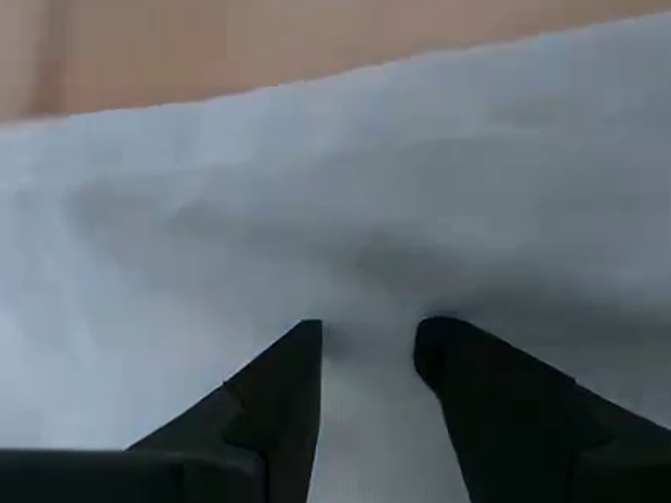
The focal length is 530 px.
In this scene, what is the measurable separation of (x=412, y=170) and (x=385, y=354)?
40 millimetres

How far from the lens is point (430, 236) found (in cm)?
9.7

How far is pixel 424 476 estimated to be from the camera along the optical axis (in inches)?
4.54

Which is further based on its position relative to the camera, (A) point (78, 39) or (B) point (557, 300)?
(A) point (78, 39)

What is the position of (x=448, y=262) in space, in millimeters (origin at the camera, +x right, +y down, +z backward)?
(21, 2, -99)

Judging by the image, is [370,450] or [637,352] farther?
[370,450]

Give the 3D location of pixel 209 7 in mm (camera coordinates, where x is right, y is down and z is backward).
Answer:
(-25, -49, -105)

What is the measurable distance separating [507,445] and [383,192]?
0.05 m

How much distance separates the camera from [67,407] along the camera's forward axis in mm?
140

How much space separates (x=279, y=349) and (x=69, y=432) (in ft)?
0.29

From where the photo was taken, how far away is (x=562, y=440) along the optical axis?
0.06 metres

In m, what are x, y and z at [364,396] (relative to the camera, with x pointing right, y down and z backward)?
(0.006, 0.032, -0.115)

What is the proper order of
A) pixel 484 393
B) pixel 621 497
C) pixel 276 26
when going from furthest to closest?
pixel 276 26, pixel 484 393, pixel 621 497

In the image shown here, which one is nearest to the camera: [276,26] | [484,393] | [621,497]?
[621,497]

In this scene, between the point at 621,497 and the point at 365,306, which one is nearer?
the point at 621,497

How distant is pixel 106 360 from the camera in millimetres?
134

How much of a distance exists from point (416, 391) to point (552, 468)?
0.05m

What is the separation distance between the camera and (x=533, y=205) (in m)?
0.09

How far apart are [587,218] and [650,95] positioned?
2.1 centimetres

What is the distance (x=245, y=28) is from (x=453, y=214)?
0.06 meters

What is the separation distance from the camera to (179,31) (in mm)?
108

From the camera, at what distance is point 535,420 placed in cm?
6.7

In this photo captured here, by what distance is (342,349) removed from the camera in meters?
0.11
